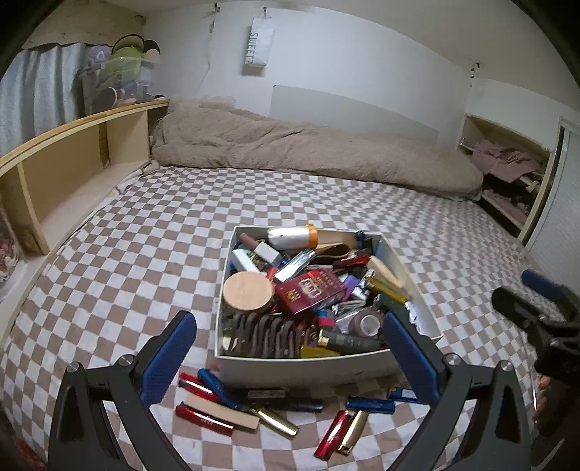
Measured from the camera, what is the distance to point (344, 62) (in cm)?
88.2

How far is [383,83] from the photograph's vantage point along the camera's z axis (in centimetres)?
95.8

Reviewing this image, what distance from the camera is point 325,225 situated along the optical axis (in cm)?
63.8

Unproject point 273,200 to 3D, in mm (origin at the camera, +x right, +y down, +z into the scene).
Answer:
(-46, -159, 727)

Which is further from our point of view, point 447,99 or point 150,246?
point 447,99

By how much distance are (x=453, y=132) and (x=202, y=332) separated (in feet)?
6.094

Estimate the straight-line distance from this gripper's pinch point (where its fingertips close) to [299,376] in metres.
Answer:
0.162

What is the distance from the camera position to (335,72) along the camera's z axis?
92.4 cm

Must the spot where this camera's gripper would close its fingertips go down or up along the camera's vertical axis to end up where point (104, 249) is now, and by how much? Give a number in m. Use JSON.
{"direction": "up", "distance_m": 0.033}

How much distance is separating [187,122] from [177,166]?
21.1cm

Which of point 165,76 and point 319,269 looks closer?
point 319,269

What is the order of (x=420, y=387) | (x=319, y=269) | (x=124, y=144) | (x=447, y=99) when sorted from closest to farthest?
(x=420, y=387) → (x=319, y=269) → (x=124, y=144) → (x=447, y=99)

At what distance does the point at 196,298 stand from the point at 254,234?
16.3cm

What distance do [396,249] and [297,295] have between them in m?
0.437

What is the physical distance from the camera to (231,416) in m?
0.213

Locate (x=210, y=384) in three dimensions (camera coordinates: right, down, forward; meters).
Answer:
(-0.104, 0.184, 0.248)

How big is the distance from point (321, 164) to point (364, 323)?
837 millimetres

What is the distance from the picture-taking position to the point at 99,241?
1.369 feet

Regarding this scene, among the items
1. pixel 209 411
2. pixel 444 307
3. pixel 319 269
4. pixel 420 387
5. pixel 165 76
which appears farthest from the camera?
pixel 165 76

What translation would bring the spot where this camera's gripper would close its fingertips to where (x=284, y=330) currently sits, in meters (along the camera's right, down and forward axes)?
(-0.003, 0.060, 0.114)

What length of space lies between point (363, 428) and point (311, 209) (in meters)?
0.612

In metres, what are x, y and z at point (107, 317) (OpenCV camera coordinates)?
(-0.316, 0.122, 0.283)

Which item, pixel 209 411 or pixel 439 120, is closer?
pixel 209 411

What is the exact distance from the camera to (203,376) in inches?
10.10

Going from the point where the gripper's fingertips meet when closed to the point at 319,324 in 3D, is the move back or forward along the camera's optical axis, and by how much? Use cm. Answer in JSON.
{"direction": "forward", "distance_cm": 14.0}

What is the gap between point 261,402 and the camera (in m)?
0.245

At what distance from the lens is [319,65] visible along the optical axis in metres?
0.897
